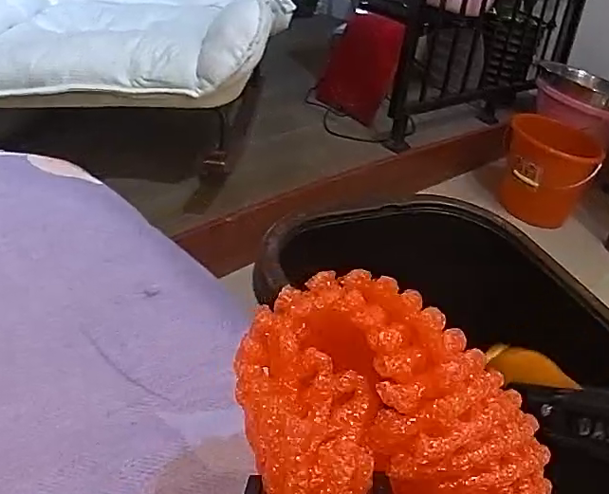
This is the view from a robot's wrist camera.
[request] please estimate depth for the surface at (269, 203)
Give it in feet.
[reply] 4 feet
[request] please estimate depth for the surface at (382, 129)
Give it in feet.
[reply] 5 feet
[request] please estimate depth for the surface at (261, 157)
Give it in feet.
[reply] 5 feet
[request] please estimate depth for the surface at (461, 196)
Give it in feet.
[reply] 6 feet
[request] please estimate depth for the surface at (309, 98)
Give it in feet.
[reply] 6 feet
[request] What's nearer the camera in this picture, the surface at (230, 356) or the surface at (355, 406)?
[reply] The surface at (355, 406)
